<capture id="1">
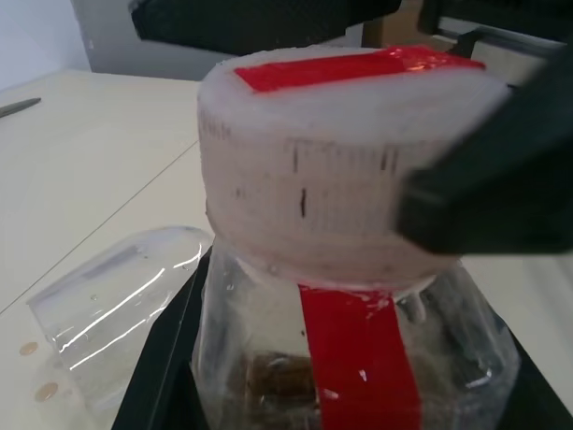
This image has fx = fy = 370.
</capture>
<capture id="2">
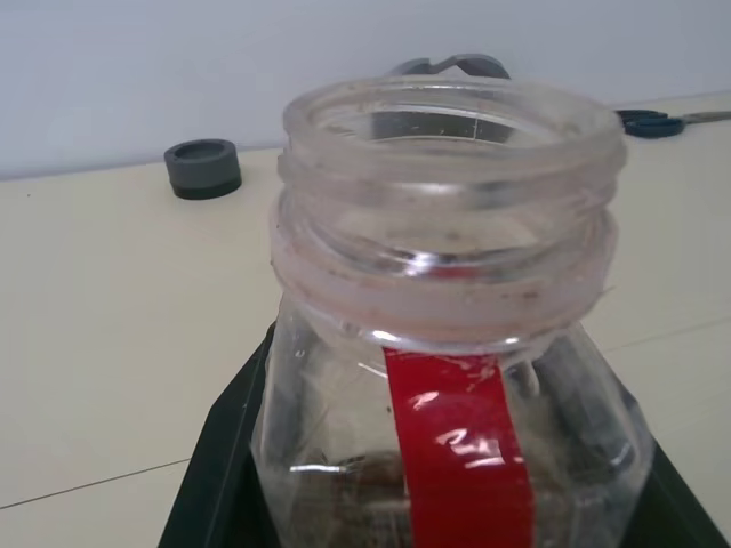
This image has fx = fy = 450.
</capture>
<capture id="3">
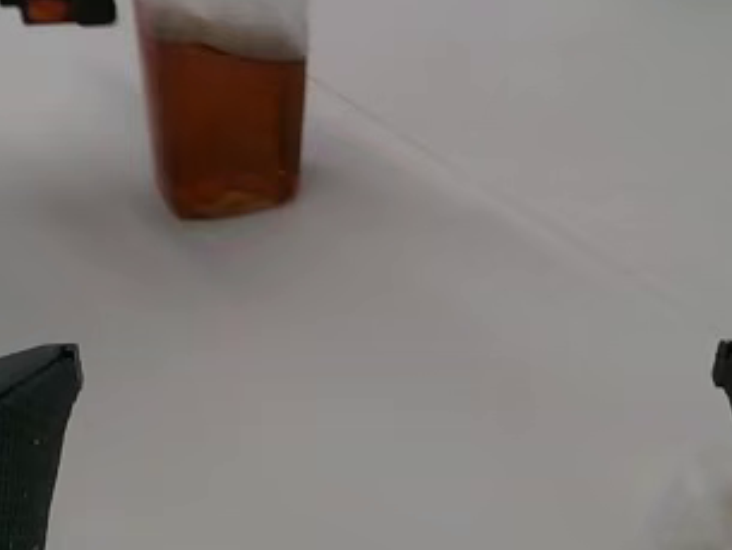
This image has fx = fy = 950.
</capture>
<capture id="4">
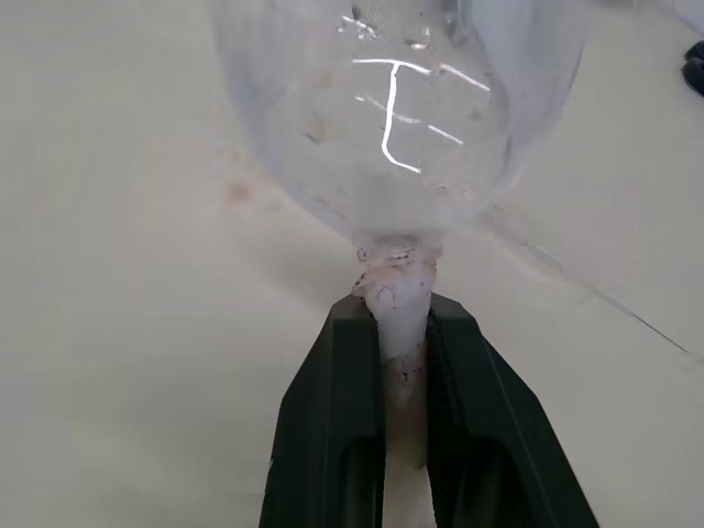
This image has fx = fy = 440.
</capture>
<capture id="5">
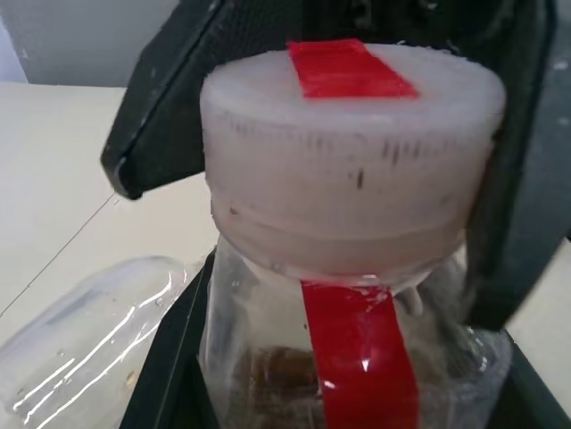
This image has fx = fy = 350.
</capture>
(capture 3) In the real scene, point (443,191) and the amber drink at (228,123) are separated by 96mm, point to point.
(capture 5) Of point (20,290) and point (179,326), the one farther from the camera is point (20,290).
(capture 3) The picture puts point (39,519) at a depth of 87mm.
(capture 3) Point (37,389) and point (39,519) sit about 12mm from each other.
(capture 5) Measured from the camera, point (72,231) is 306mm away.
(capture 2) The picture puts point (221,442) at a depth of 66mm.
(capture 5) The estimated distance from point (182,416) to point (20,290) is 265mm.
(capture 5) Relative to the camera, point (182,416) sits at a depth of 57mm.
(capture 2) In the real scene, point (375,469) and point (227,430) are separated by 27mm, point to point.
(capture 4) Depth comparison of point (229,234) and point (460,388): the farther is point (229,234).
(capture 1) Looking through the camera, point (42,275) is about 261mm away.
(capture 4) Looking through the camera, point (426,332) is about 77mm away.
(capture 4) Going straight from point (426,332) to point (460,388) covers 15mm.
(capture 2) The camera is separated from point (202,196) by 423mm.
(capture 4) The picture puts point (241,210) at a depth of 180mm.
